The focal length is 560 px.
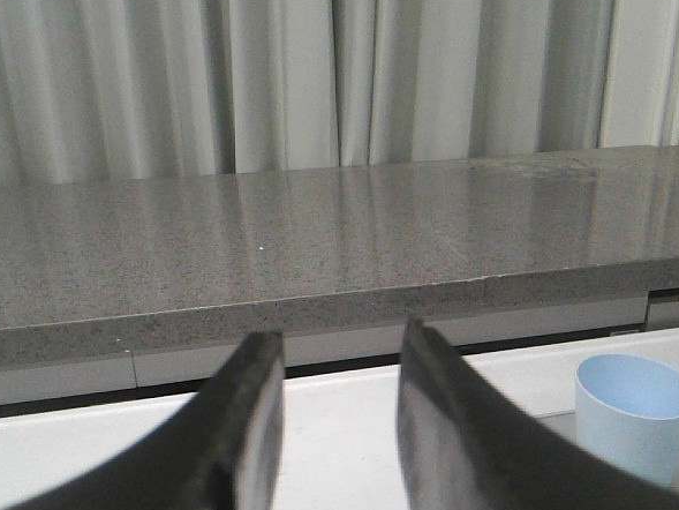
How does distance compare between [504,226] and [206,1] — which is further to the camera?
[206,1]

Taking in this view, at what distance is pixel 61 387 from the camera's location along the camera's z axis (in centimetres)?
57.0

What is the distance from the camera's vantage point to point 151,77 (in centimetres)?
107.6

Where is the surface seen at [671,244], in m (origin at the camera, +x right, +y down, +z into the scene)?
(0.399, -0.014, 0.686)

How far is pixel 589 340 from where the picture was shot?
0.667 metres

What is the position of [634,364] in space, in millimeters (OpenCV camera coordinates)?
(209, 77, 407)

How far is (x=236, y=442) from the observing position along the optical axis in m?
0.078

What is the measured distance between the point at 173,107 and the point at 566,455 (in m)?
1.145

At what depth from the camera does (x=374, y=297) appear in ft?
1.930

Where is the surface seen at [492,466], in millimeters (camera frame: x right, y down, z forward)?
(18, 25, 70)

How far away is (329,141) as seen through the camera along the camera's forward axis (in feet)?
3.788

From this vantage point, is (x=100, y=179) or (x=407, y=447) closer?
(x=407, y=447)

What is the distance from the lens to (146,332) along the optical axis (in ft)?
1.829

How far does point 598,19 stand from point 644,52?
12.7cm

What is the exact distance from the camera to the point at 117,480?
0.067 meters

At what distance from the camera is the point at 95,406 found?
1.884ft

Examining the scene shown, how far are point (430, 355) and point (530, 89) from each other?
1242 mm

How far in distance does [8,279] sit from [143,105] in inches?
21.13

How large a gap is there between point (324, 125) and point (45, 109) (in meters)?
0.521

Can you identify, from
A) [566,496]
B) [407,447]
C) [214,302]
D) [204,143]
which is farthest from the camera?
[204,143]

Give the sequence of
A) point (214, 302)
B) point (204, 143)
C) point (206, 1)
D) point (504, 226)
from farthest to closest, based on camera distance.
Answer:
point (204, 143) → point (206, 1) → point (504, 226) → point (214, 302)

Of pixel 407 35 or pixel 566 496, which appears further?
pixel 407 35

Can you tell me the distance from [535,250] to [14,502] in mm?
574
